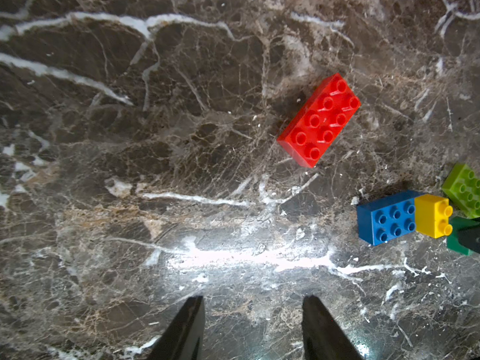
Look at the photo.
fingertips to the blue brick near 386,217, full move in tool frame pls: right by 12.1 cm, then down by 2.7 cm, then forward by 10.1 cm
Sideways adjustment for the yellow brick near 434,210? right by 15.7 cm
